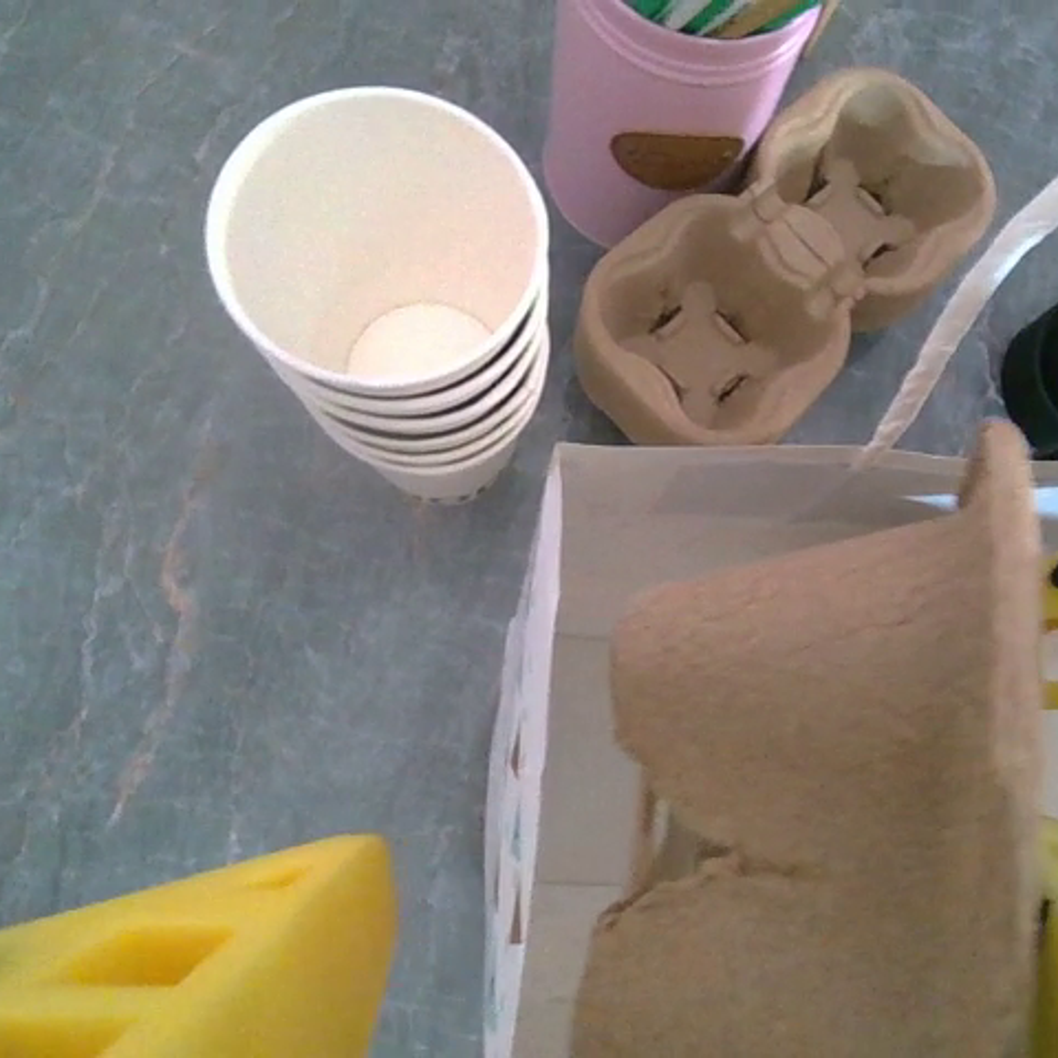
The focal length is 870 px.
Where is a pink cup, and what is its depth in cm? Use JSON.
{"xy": [660, 111], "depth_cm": 34.4}
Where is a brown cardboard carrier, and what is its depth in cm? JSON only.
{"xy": [719, 318], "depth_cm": 41.4}
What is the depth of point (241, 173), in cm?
23.0
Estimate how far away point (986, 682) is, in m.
0.070
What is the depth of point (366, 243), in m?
0.279
